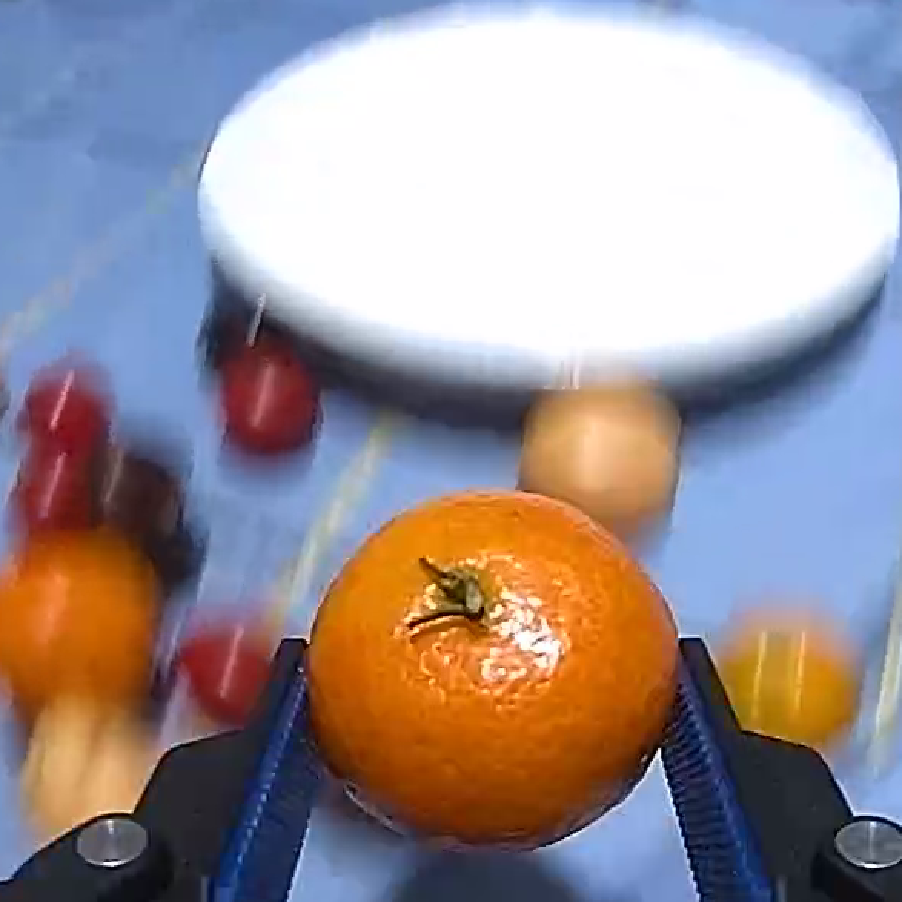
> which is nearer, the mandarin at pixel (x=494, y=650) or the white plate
The mandarin
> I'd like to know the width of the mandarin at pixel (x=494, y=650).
43 mm
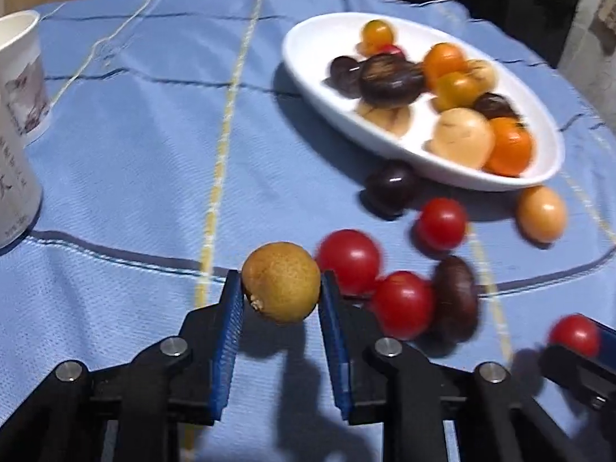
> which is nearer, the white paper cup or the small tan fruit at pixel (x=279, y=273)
The small tan fruit
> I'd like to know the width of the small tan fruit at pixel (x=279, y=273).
26 mm
